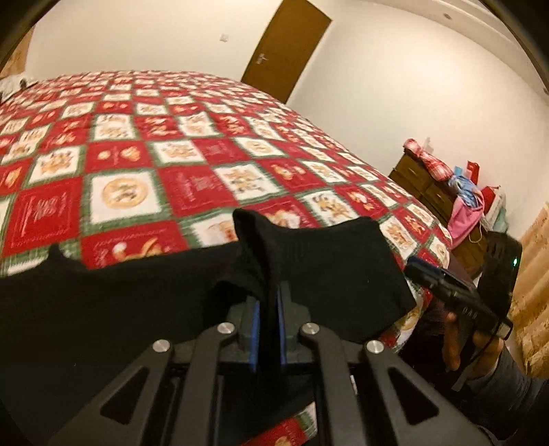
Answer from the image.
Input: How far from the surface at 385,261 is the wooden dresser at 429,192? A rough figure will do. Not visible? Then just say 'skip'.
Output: 1.61 m
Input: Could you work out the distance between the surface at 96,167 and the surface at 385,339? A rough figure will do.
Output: 0.41 m
